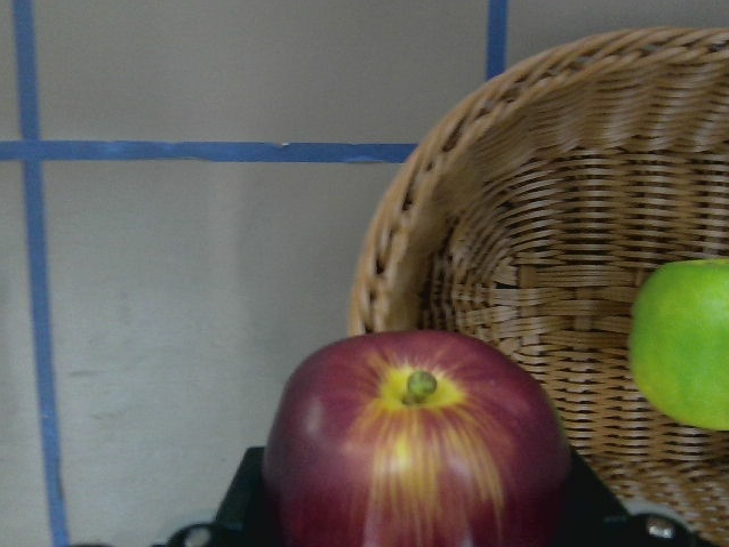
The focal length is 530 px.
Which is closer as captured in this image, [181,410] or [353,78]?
[353,78]

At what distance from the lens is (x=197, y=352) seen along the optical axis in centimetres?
28.6

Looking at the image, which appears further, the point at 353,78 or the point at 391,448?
the point at 353,78

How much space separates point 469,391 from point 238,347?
0.165 metres

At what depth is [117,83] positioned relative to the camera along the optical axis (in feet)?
0.865

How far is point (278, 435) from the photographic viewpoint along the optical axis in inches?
5.80

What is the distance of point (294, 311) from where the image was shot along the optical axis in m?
0.284

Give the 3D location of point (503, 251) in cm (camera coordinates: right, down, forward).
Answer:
(7.1, -1.1, 27.3)

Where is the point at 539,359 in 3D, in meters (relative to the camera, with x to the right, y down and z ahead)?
(0.092, 0.045, 0.280)

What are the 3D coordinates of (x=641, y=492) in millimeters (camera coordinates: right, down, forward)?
(142, 113, 271)

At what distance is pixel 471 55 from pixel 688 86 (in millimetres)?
99

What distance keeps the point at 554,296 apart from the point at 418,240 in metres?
0.091

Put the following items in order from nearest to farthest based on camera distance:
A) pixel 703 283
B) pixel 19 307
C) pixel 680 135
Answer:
pixel 703 283 < pixel 680 135 < pixel 19 307

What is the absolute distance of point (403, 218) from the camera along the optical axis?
0.211 m

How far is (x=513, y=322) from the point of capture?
0.277 m

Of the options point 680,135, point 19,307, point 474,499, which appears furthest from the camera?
point 19,307

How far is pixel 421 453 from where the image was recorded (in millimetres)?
135

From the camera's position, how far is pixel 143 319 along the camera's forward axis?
0.282 meters

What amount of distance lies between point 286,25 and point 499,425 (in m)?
0.215

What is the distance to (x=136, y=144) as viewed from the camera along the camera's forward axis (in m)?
0.268

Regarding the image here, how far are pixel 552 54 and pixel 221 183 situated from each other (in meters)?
0.166

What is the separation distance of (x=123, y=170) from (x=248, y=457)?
187mm

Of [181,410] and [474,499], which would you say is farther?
[181,410]
